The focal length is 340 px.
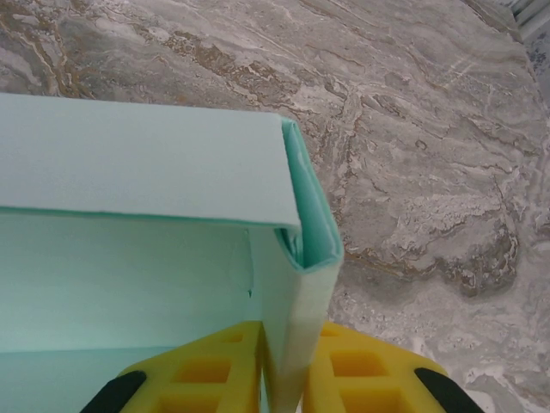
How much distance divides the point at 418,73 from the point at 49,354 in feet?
1.347

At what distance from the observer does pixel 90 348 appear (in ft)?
0.448

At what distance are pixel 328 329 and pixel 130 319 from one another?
0.283 ft

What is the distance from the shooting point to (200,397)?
0.193 feet

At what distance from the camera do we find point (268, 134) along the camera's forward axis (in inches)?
3.04

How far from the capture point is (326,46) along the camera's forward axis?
345 mm

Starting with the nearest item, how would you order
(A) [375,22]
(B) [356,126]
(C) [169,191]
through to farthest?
(C) [169,191]
(B) [356,126]
(A) [375,22]

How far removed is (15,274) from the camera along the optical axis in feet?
0.375

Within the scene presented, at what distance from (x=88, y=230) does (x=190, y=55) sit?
0.730 ft

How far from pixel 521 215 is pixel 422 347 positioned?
201 millimetres

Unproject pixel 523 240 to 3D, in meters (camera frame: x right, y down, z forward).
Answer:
(0.258, 0.035, 0.347)

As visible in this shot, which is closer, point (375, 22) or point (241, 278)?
point (241, 278)

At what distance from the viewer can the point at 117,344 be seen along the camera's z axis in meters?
0.137

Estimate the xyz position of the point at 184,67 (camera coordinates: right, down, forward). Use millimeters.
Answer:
(-77, -117, 280)

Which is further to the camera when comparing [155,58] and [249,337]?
[155,58]

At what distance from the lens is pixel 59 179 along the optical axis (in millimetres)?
59

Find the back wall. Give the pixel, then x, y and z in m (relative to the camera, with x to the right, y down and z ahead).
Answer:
[130,164], at (-0.028, -0.008, 0.064)

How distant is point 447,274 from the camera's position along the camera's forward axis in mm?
300
